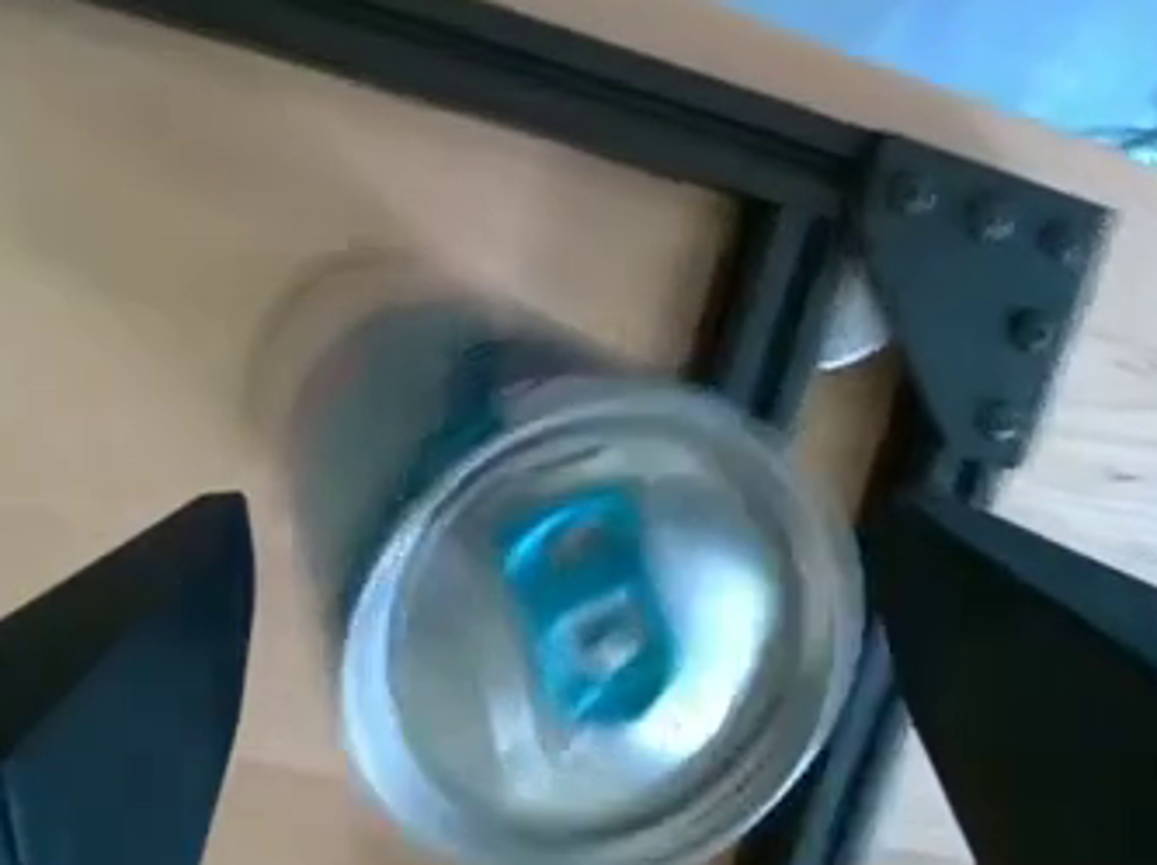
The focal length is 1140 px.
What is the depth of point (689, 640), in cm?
11.1
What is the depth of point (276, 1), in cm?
20.6
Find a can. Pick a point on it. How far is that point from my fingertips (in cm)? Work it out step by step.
Where the fingertips would meet: at (563, 574), depth ~ 10.9 cm
Can: at (585, 567), depth ~ 10.9 cm
Forward = object depth - fingertip depth = 10.9 - 10.9 = 0.0 cm
Right of the fingertips ~ 0.2 cm
Down from the fingertips ~ -0.1 cm
Straight-line distance = sqrt(forward**2 + right**2 + down**2) = sqrt(0.0**2 + 0.2**2 + (-0.1)**2) = 0.2 cm
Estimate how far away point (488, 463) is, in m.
0.104
